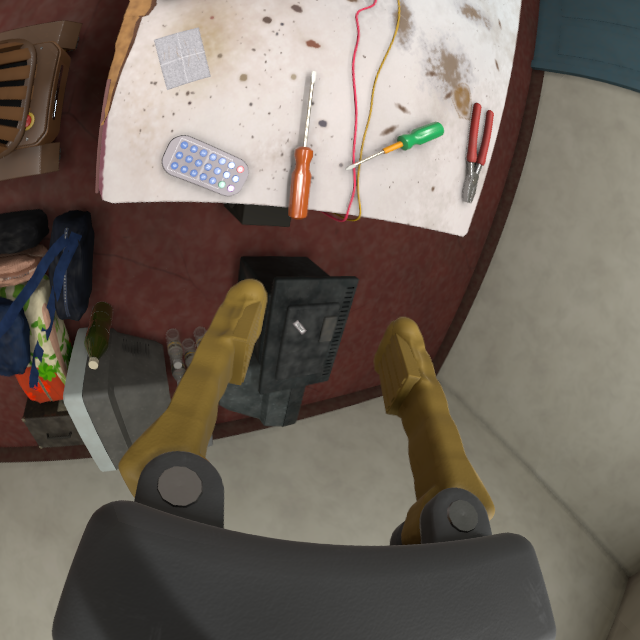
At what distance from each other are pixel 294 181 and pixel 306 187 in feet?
0.05

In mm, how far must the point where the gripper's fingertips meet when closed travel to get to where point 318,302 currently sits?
810

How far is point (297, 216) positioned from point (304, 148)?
0.07 meters

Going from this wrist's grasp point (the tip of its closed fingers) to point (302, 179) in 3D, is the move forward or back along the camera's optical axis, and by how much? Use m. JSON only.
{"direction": "forward", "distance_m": 0.148}

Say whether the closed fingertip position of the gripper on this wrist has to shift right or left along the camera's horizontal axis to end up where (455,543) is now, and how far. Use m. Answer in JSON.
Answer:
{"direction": "right", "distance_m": 0.024}

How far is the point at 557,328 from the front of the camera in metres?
1.48

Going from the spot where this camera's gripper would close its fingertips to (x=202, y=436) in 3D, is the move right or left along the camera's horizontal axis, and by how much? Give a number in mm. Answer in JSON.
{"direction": "left", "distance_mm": 30}

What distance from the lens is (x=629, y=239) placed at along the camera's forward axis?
98.7 centimetres

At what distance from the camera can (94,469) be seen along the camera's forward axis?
1.05 meters

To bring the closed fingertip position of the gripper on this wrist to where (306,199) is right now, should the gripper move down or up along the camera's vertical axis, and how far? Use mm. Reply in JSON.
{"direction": "up", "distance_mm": 132}

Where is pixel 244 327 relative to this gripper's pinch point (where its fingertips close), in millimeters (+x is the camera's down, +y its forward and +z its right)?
(-1, -35, -28)

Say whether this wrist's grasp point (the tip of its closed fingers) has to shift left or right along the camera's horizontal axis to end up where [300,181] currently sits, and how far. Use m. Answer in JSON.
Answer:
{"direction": "left", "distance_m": 0.022}

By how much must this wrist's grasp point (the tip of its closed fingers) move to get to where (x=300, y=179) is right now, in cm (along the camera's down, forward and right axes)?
(-14.9, 14.8, -2.2)

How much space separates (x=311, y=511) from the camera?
4.023ft

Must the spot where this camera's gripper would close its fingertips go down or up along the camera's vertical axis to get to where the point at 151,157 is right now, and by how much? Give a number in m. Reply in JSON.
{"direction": "up", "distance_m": 0.153}

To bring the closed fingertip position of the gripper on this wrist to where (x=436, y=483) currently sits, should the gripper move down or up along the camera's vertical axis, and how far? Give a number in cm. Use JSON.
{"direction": "down", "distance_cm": 4.2}

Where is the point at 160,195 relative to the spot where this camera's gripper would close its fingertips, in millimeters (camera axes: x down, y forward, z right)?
(-122, 104, -154)

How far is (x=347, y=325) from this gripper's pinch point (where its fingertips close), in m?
1.49

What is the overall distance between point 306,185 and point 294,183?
0.042ft

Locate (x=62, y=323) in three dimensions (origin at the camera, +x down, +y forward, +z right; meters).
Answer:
(0.012, 0.782, -0.915)
